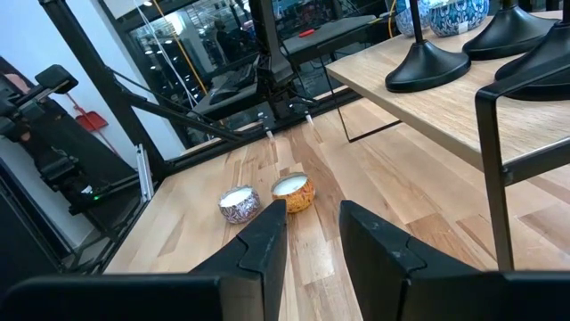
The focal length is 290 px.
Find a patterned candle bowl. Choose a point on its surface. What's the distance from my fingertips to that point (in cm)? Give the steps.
Where the fingertips would meet: pixel (319, 211), depth: about 10.9 cm
Patterned candle bowl: pixel (240, 204), depth: about 42.8 cm
Forward = object depth - fingertip depth = 42.8 - 10.9 = 31.9 cm
Right of the fingertips: about -8.5 cm
Down from the fingertips: about 4.5 cm
Distance = sqrt(forward^2 + right^2 + down^2) = sqrt(31.9^2 + (-8.5)^2 + 4.5^2) = 33.3 cm
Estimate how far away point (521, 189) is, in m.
0.300
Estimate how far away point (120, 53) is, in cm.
316.3
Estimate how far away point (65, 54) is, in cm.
285.7
